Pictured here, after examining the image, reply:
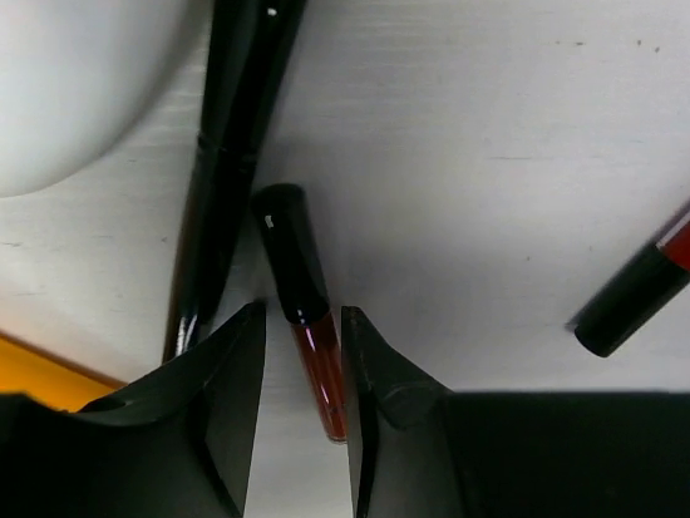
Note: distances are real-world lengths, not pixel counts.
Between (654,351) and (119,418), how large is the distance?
0.194 metres

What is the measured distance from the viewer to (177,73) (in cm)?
10.3

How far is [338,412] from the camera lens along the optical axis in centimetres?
17.1

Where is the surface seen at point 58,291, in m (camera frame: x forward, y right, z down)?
(0.135, -0.081, 0.009)

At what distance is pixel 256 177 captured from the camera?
12.2 cm

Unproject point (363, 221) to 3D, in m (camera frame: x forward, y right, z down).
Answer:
(0.135, 0.005, -0.010)

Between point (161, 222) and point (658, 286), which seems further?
point (658, 286)

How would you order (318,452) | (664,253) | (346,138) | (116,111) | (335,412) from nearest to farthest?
(116,111)
(346,138)
(664,253)
(335,412)
(318,452)

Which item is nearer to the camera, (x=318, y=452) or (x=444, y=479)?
(x=444, y=479)

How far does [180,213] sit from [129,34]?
5.1cm

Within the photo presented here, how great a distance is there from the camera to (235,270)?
0.457 feet

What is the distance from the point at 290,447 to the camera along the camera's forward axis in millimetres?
199

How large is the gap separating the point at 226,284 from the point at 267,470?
10.7 centimetres

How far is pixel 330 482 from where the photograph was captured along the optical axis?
0.221 m

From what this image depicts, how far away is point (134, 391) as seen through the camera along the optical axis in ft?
0.263

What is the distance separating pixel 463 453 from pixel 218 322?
5.02 inches

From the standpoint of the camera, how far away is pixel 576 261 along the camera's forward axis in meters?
0.155

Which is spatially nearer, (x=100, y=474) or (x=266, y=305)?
(x=100, y=474)

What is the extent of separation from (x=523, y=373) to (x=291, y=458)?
9.9 centimetres

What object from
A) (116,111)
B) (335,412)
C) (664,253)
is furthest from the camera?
(335,412)

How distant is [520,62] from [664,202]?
0.220 ft

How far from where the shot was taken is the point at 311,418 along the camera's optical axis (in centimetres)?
18.8

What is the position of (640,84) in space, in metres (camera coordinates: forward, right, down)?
(0.121, 0.071, -0.042)
